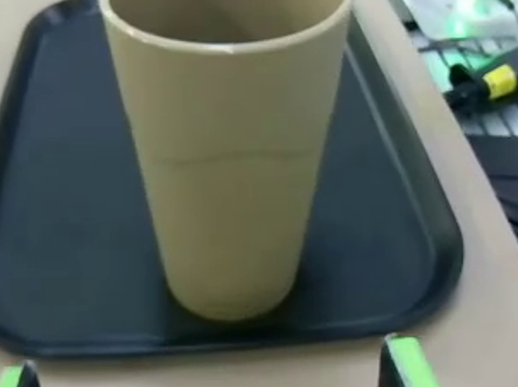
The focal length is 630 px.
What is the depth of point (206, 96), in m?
0.187
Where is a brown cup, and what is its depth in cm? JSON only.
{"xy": [228, 124], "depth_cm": 19.5}
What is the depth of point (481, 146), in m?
0.554
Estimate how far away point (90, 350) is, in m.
0.272
